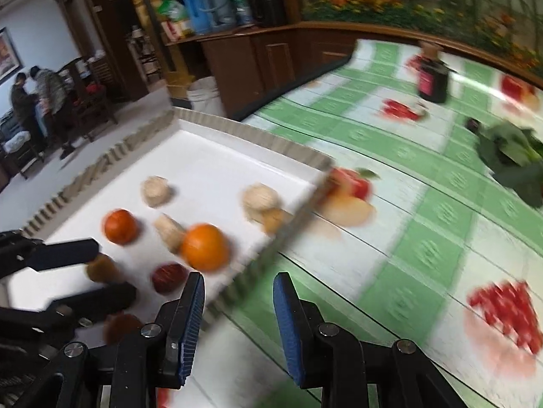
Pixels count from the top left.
Pushing the tray at (210, 159) to the orange at (205, 249) moves it, in depth from the camera, closer
Vertical direction in the photo, the orange at (205, 249) to the tray at (210, 159): up.
